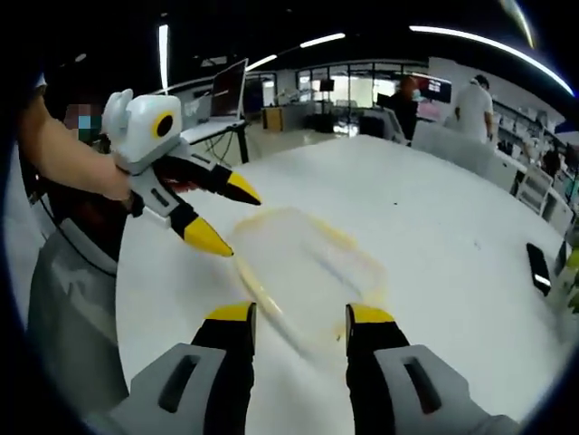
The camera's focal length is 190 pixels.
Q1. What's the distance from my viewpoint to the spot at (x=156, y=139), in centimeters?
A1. 12.9 centimeters

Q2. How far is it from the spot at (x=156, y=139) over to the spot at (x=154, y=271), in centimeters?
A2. 24.6 centimeters

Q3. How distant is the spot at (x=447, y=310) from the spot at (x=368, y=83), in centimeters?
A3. 578.3 centimeters

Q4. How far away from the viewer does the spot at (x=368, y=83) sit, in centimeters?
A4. 405.8 centimeters

